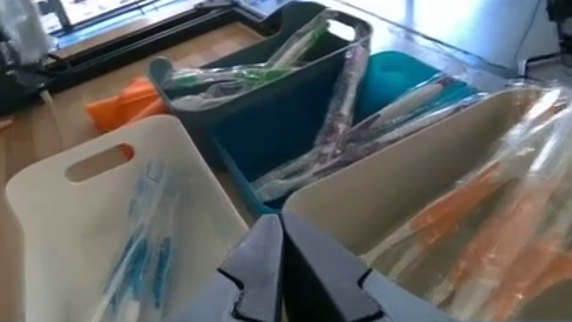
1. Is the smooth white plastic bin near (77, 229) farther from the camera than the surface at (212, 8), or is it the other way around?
surface at (212, 8)
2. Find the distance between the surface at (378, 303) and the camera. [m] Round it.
0.06
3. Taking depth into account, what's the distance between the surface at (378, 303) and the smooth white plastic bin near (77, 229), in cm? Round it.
35
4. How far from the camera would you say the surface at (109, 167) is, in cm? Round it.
36
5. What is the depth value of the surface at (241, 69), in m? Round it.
0.44
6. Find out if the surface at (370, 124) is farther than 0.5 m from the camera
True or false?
False.
